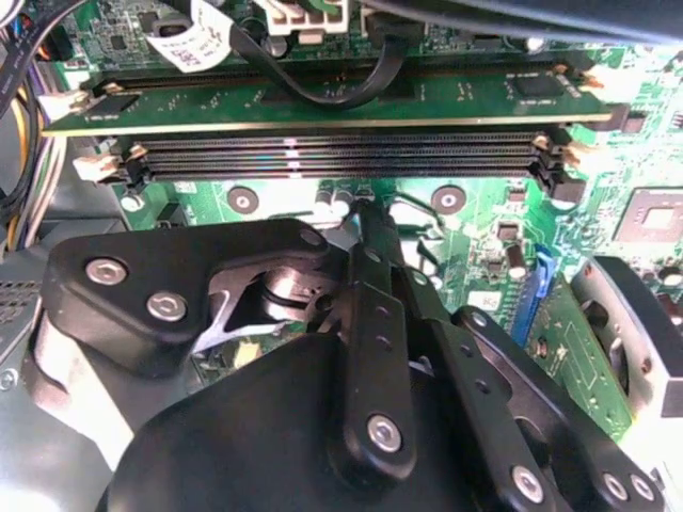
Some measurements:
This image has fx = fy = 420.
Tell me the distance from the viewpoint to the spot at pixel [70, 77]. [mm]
~131 millimetres
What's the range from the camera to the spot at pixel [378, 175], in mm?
~138 millimetres
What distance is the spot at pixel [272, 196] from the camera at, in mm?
~155 millimetres
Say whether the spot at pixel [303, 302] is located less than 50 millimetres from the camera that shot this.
No
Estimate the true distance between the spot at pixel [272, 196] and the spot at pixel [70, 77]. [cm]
~7.3 centimetres
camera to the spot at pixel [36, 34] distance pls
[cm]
~10.8 centimetres
